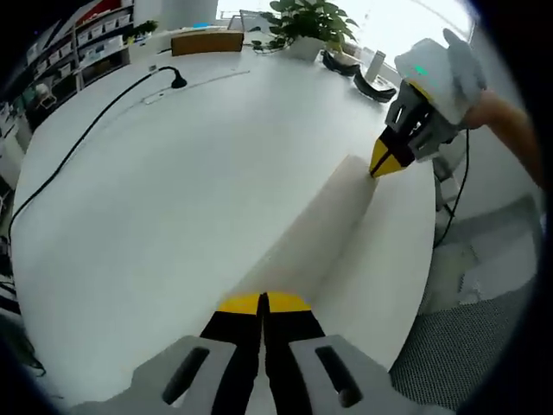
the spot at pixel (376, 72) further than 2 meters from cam No
